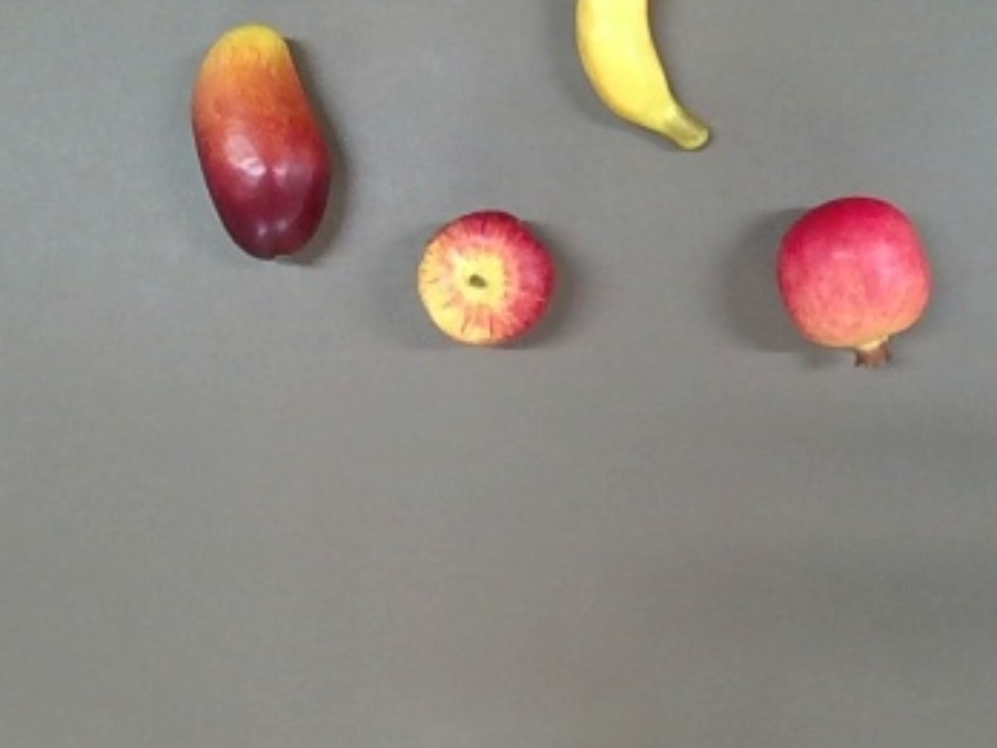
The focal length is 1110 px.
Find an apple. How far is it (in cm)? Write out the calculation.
Location: (485, 270)
Opposite edges: (438, 232), (531, 325)
Apparent size = √((531 − 438)² + (325 − 232)²) = 132 px
Physical size ≈ 6.8 cm
Distance = focal length × physical size ÷ apparent size = 1110 × 6.8 ÷ 132 = 57.2 cm
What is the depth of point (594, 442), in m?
0.639
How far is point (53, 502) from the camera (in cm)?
66.6
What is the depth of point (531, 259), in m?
0.566
